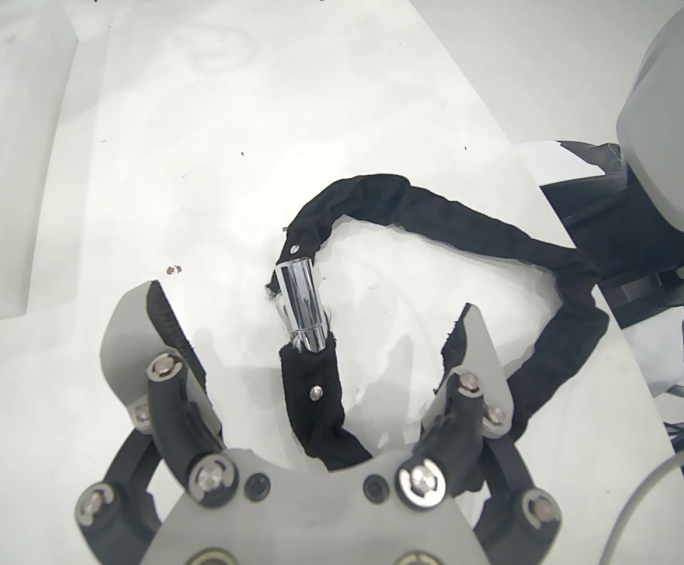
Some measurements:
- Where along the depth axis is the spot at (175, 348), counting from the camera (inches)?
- roughly 3.4in
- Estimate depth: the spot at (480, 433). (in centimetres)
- roughly 7.5cm
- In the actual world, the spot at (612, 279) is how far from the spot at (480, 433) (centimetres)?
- roughly 67.3cm
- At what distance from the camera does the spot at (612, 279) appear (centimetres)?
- roughly 54.3cm
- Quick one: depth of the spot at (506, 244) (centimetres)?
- roughly 19.1cm
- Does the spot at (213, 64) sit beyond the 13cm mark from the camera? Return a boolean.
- true
